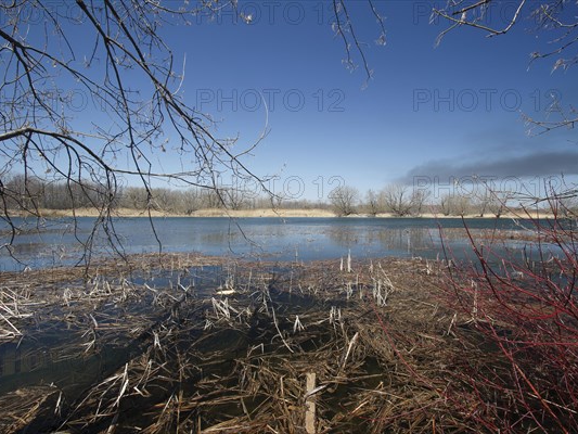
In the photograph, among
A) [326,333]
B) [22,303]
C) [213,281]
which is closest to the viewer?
[326,333]

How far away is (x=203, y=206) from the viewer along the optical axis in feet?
10.5

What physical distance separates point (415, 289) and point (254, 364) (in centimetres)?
621

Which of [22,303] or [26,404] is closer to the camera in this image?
[26,404]

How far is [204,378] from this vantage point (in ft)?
14.7

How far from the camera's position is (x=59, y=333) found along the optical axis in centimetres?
637

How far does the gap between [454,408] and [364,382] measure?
1351 mm

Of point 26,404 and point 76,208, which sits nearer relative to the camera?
point 76,208

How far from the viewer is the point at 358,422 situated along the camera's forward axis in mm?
3447

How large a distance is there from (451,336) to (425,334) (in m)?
0.47

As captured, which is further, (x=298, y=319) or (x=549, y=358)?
(x=298, y=319)

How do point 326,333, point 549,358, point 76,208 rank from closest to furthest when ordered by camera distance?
point 549,358 → point 76,208 → point 326,333

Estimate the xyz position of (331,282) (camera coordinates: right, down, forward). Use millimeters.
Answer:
(1478, 2278, 10275)

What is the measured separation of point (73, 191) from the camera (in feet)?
8.94

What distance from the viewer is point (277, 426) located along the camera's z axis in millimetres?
3327

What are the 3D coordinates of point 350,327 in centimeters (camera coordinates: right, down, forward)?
(129, 229, 615)

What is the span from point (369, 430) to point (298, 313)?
410 centimetres

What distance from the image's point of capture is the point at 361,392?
3971mm

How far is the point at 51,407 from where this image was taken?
152 inches

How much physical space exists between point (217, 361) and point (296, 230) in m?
32.8

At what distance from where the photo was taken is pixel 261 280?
35.3ft

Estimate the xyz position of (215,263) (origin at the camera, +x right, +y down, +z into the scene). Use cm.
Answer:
(-348, 221, 1441)

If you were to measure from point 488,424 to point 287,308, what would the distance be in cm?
573
